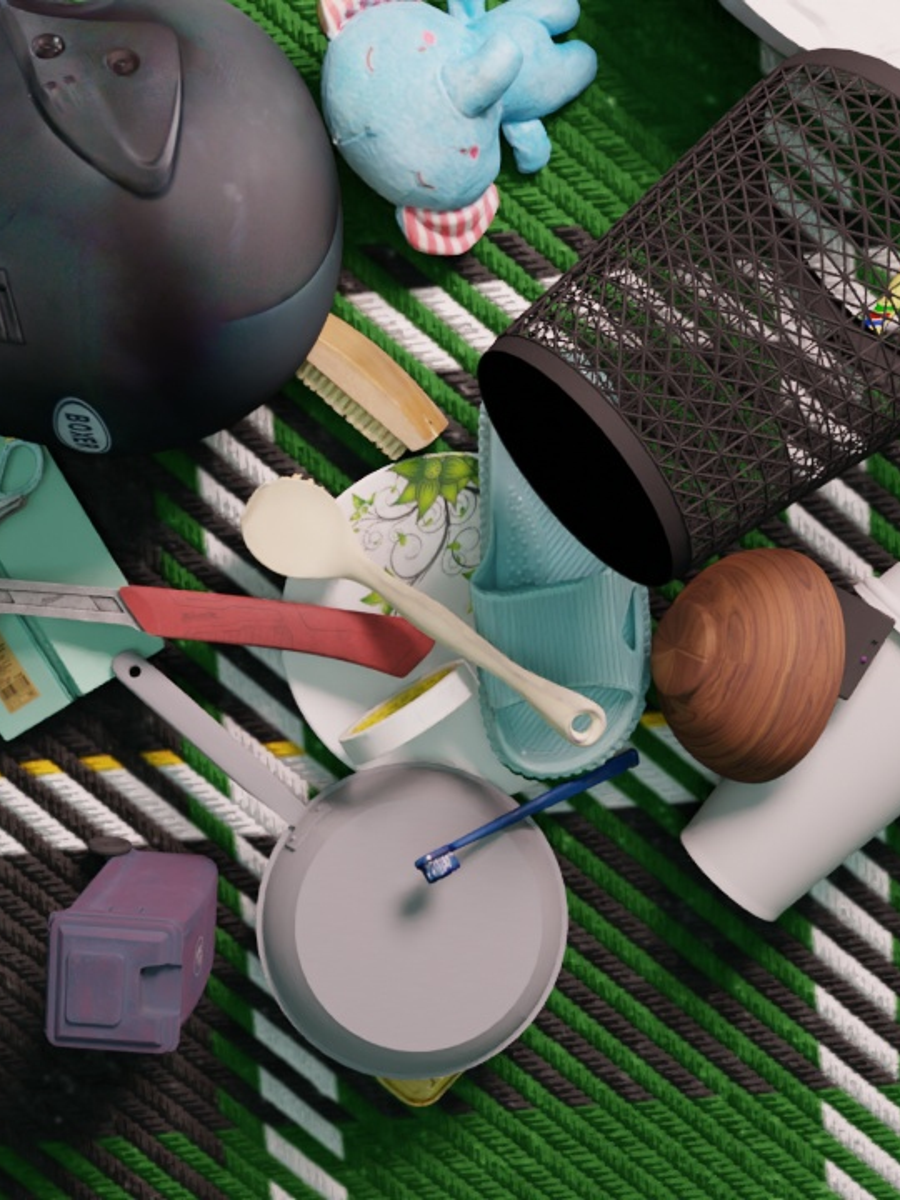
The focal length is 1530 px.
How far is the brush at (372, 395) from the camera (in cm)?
98.2
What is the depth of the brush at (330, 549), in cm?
92.2
